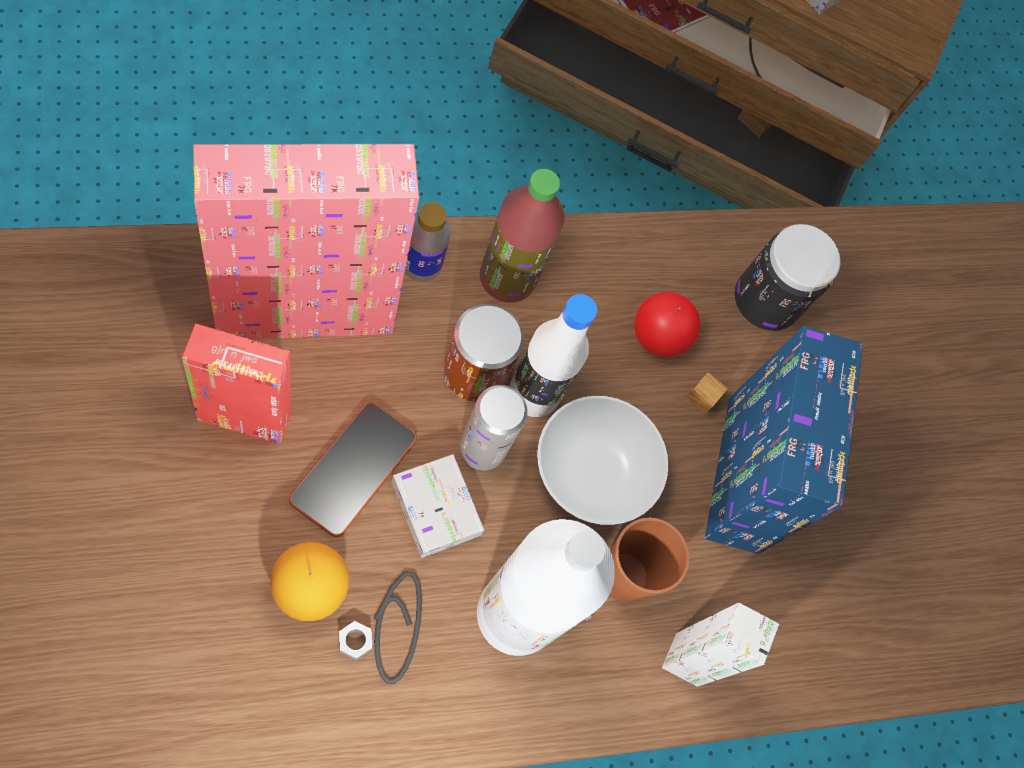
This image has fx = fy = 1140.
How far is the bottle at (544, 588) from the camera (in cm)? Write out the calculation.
True size: about 8.3 cm
Endpoints: (508, 559), (581, 619)
Size in pixels = sqrt((581 - 508)^2 + (619 - 559)^2) = 94 px
Distance = focal length * true size / size in pixels = 1140 * 8.3 / 94 = 100.7 cm
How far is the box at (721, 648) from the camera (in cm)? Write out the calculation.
True size: about 5.7 cm
Endpoints: (707, 618), (734, 673)
Size in pixels = sqrt((734 - 707)^2 + (673 - 618)^2) = 61 px
Distance = focal length * true size / size in pixels = 1140 * 5.7 / 61 = 106.5 cm
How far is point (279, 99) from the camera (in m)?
2.44
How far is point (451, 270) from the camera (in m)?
1.33
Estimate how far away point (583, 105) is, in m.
2.26
